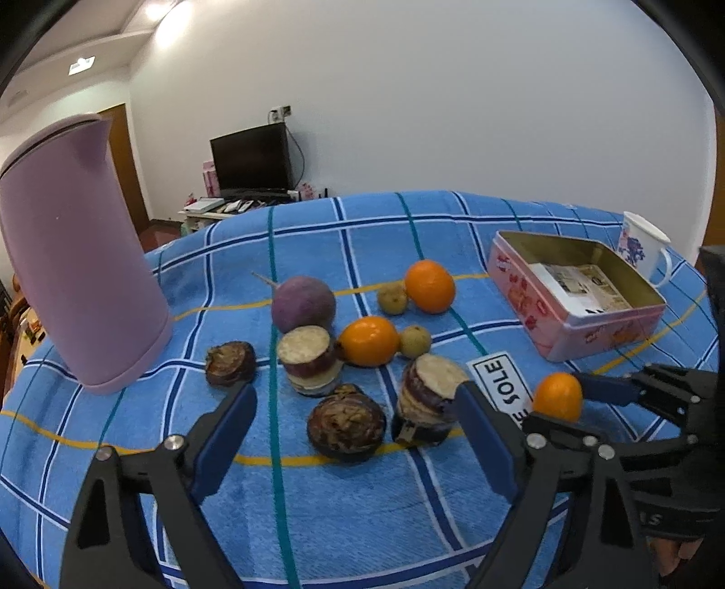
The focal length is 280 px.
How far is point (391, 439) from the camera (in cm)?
15.2
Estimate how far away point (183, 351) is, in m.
0.204
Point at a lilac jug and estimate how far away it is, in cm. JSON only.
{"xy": [117, 295], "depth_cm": 16.5}
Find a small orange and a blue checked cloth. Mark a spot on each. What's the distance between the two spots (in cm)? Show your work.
Small orange: at (429, 283), depth ≈ 22.1 cm
Blue checked cloth: at (416, 516), depth ≈ 11.2 cm
Gap in the image plane ≈ 13.2 cm
Depth gap = 22.1 - 11.2 = 10.9 cm
Total distance = sqrt(gap in the image plane^2 + depth gap^2) = sqrt(13.2^2 + 10.9^2) = 17.1 cm
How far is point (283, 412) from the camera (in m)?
0.167
